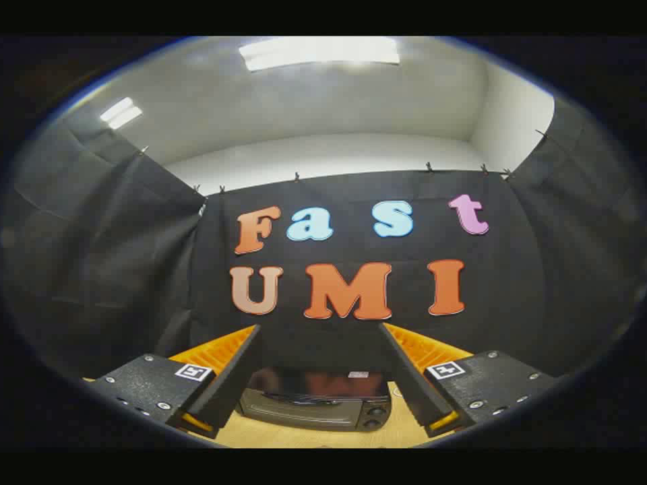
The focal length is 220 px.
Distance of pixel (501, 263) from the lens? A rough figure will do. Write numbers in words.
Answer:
Seventy-nine centimetres
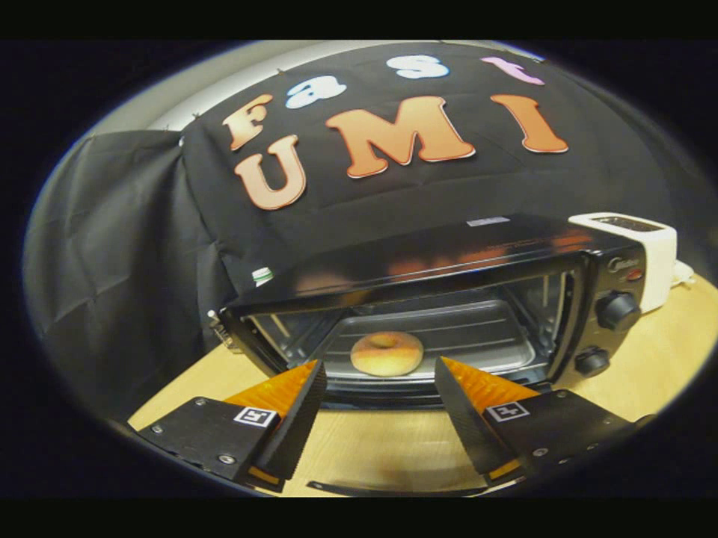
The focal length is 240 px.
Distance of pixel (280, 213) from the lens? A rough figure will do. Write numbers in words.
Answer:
Eighty-nine centimetres
